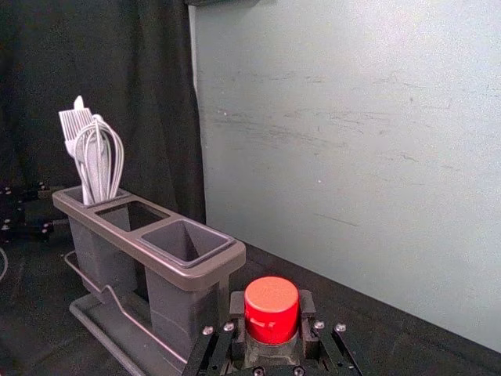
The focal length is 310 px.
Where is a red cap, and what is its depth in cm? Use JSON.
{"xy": [272, 297], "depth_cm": 14.0}
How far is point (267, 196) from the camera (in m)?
0.90
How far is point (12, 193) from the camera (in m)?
0.43
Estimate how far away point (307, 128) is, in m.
0.76
